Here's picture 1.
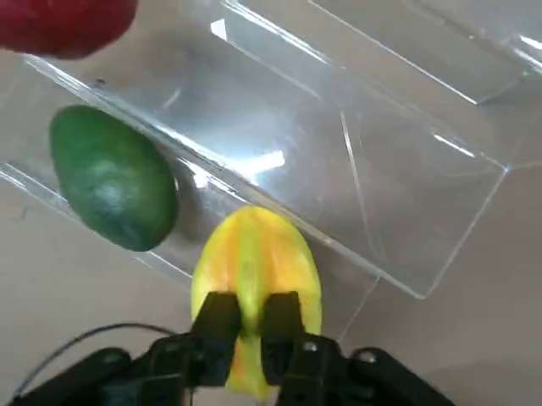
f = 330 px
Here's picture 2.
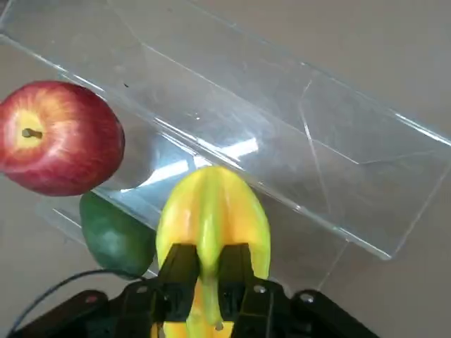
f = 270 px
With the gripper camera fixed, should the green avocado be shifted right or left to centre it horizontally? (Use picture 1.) Right
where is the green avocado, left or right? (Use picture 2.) Left
